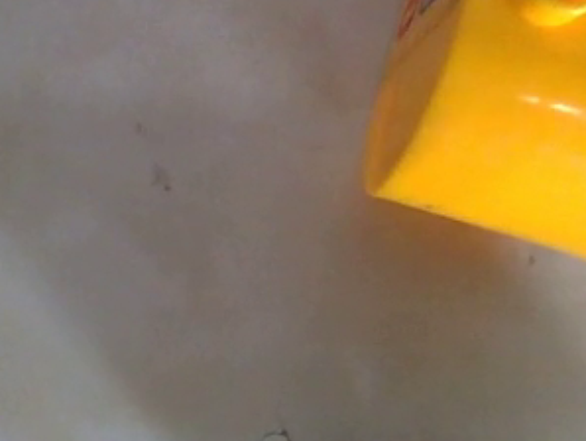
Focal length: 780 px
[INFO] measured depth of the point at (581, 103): 82 mm
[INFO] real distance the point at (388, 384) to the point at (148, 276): 39 mm
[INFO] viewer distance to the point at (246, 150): 116 mm
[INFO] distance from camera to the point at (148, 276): 113 mm
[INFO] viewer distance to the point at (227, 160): 115 mm
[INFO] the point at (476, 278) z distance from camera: 119 mm
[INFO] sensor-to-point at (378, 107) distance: 114 mm
